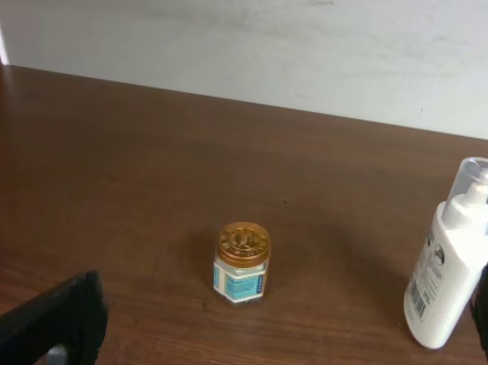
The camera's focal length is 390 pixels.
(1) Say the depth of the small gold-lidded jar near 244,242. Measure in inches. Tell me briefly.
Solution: The small gold-lidded jar near 244,242 has a depth from the camera of 10.9 inches.
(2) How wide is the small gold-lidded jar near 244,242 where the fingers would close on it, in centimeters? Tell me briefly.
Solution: The breadth of the small gold-lidded jar near 244,242 is about 3.7 centimeters.
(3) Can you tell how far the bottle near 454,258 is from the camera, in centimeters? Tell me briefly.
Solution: From the lens, the bottle near 454,258 is about 23.1 centimeters away.
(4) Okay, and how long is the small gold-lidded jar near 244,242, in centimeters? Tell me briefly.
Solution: Lengthwise, the small gold-lidded jar near 244,242 comes in at around 6.0 centimeters.
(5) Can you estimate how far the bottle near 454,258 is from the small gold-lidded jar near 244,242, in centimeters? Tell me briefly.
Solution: The small gold-lidded jar near 244,242 and the bottle near 454,258 are 14.1 centimeters apart.
